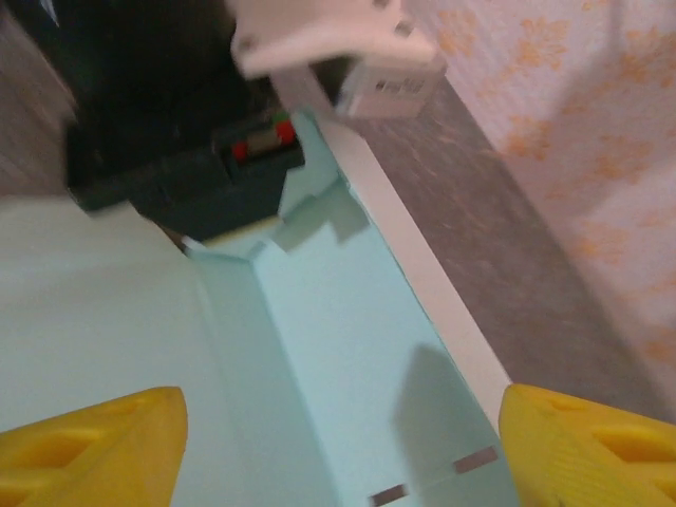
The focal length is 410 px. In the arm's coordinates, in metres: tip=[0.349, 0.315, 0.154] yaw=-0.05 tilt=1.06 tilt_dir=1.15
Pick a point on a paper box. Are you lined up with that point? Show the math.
Paper box: at (338, 350)
Spot straight below the gripper: (186, 440)
Offset right in the image ~ 0.058 m
Offset up in the image ~ 0.042 m
Image right, in the arm's axes = (cos(yaw), sin(yaw)) = (cos(-0.05), sin(-0.05)) = (0.999, -0.050)
Image up, in the arm's axes = (-sin(yaw), cos(yaw)) = (0.050, 0.999)
Move = offset right * image right + offset up * image up = 0.058 * (0.999, -0.050) + 0.042 * (0.050, 0.999) = (0.060, 0.039) m
Target = tip + move = (0.349, 0.315) + (0.060, 0.039) = (0.409, 0.354) m
Distance to move = sqrt(0.060**2 + 0.039**2) = 0.072 m
Lined up (within 0.02 m)? 0.072 >= 0.02, so no
